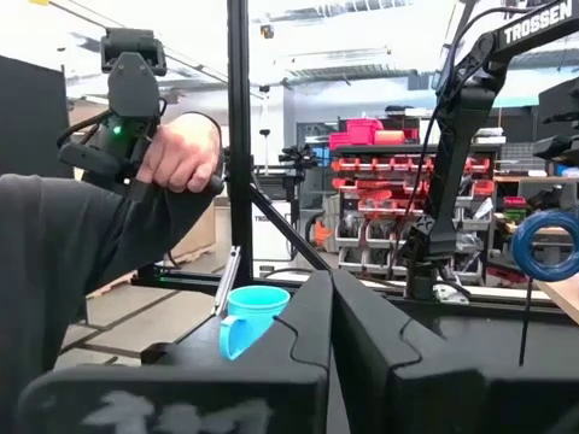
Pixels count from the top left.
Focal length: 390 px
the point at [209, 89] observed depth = 4.9 m
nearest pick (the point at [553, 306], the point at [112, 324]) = the point at [553, 306]
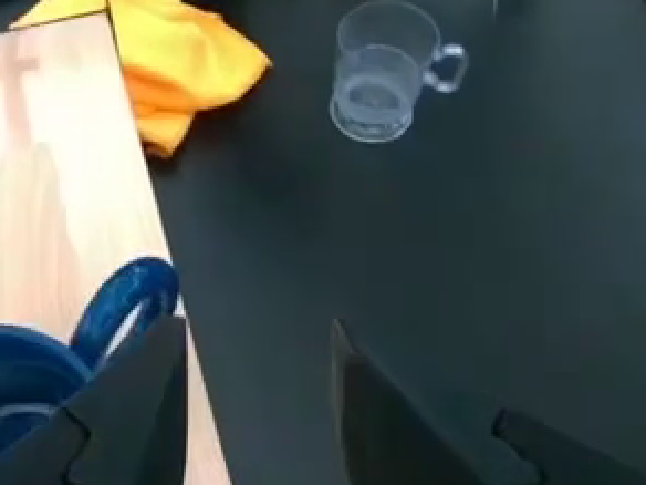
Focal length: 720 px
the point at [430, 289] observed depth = 0.5 m
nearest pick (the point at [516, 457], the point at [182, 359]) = the point at [516, 457]
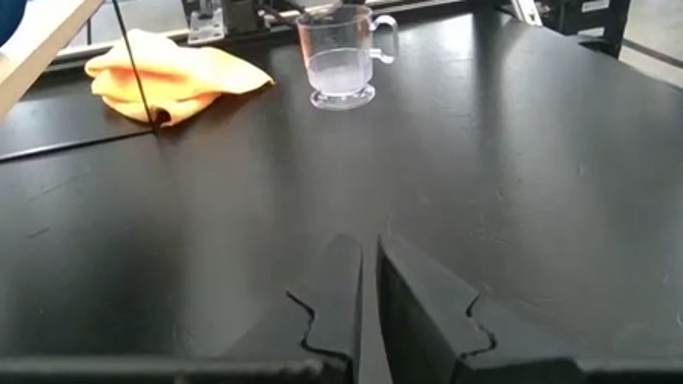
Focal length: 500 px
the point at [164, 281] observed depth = 0.3 m
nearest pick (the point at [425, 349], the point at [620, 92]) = the point at [425, 349]
